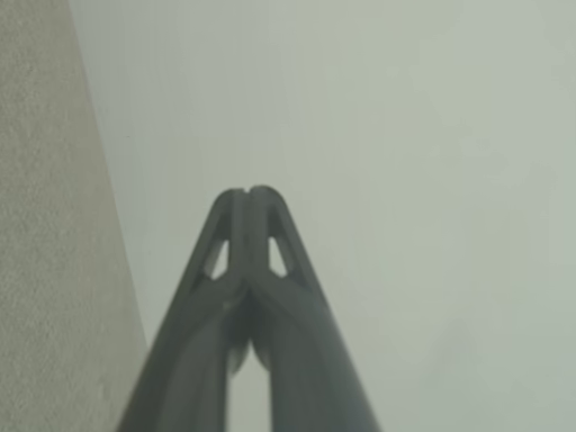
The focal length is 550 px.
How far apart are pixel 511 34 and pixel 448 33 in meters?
0.064

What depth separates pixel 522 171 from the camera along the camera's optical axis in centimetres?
64.1

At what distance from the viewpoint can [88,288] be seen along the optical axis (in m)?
0.372

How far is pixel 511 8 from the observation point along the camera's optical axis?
0.532 m

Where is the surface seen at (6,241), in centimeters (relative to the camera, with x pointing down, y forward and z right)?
(1.2, 26.2, -13.5)

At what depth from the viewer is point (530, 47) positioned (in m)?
0.555

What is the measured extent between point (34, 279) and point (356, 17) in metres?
0.395

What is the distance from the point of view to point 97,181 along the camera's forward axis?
0.383 m

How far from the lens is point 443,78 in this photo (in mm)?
575

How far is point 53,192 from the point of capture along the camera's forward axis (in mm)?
313

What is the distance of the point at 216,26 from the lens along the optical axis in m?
0.547

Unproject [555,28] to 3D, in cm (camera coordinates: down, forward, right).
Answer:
(-18.9, 54.3, 26.9)

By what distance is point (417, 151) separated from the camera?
626mm

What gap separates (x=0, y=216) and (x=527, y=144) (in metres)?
0.551

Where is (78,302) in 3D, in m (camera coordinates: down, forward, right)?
(0.054, 0.352, -0.133)
